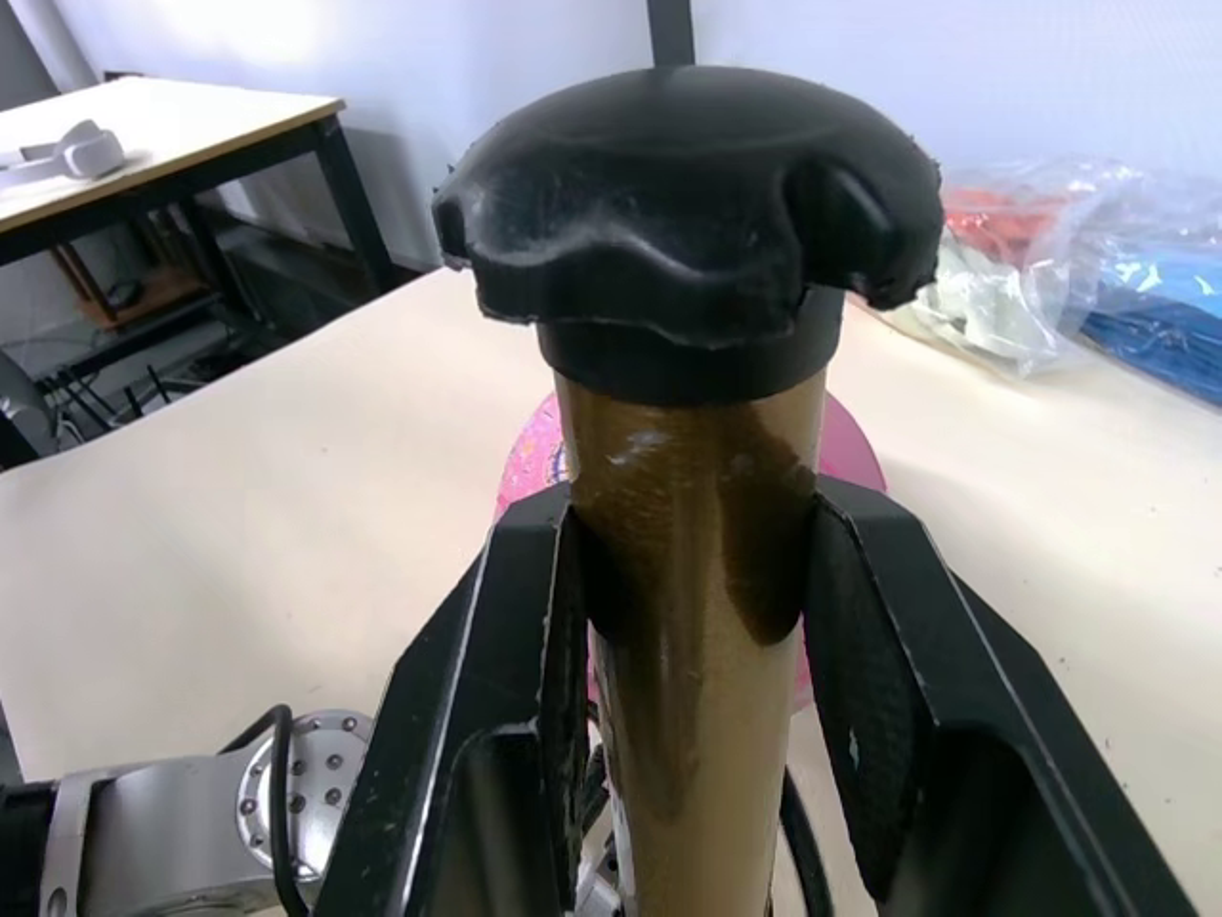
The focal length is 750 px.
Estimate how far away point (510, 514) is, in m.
0.080
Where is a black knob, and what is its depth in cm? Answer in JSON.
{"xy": [676, 214], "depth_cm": 5.9}
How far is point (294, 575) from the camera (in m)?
0.475
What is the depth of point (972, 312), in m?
0.520
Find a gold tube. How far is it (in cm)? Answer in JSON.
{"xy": [690, 495], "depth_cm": 7.4}
